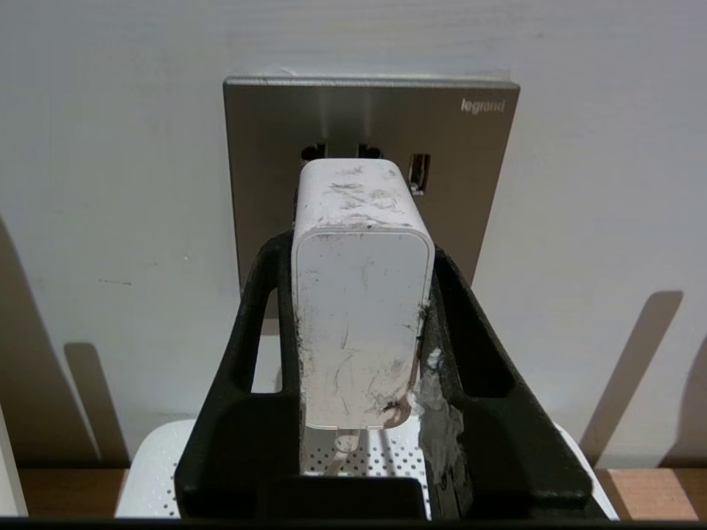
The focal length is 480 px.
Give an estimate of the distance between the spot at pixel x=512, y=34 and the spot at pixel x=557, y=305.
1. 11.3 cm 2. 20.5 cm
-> 1.
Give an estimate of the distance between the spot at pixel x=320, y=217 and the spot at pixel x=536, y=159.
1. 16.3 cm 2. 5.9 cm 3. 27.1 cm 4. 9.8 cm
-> 4.
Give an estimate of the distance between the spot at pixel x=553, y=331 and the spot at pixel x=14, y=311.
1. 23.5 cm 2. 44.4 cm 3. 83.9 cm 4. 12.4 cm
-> 1.
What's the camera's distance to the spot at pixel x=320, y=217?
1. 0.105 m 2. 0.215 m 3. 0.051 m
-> 1.
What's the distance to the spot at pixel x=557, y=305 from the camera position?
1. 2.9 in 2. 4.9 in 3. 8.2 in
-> 3.
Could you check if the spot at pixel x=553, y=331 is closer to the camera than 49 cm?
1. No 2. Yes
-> 2.
